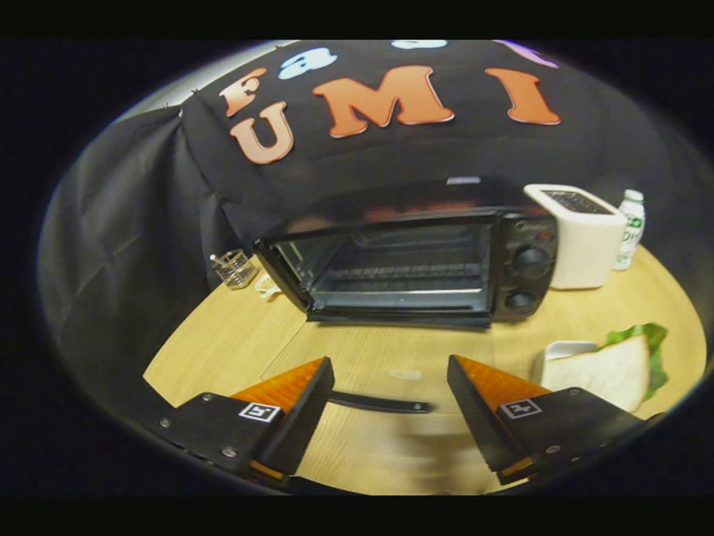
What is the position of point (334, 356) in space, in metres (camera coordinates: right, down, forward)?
(-0.038, 0.154, 0.348)

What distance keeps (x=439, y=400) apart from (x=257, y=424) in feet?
0.781

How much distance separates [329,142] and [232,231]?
2.457 feet

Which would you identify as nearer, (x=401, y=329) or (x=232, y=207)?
(x=401, y=329)

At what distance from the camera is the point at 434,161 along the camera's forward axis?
64.1cm

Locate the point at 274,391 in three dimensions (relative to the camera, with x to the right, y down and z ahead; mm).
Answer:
(-43, 67, 99)

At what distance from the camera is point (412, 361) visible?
29.7 cm

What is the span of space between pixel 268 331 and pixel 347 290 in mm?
197

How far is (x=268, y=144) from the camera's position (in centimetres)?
77.9

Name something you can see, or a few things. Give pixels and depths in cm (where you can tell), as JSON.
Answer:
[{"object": "wooden desk", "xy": [354, 350], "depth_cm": 34.8}, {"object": "thin dark strip", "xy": [380, 403], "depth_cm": 24.8}, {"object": "toaster oven", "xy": [413, 260]}, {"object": "small bottle", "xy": [629, 227]}, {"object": "sandwich", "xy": [610, 372]}, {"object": "small white dish", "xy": [562, 350], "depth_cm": 19.5}]

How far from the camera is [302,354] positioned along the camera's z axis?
1.213ft

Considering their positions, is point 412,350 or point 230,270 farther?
point 230,270

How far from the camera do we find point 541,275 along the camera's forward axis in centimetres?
21.1

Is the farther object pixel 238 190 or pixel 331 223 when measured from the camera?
pixel 238 190

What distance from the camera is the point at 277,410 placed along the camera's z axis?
0.075 metres

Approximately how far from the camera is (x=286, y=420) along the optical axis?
75mm

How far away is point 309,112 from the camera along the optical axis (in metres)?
0.647

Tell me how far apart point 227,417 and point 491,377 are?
0.120 metres
